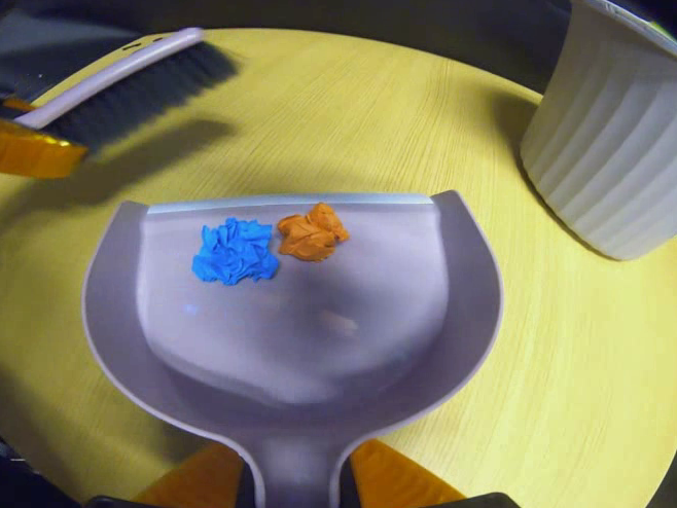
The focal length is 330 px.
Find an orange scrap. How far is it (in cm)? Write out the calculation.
Position in the image: (311, 231)
Opposite edges: (278, 249), (341, 223)
Apparent size = √((341 - 278)² + (249 - 223)²) = 68 px
Real size ≈ 3.6 cm
Distance = focal length × real size / apparent size = 330 × 3.6 / 68 = 17.5 cm
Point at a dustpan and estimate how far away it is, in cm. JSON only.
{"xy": [295, 310], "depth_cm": 15.5}
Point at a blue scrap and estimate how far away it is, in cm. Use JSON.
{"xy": [237, 251], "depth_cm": 16.4}
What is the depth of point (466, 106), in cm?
24.4
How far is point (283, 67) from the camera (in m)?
0.28
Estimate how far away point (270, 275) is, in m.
0.16
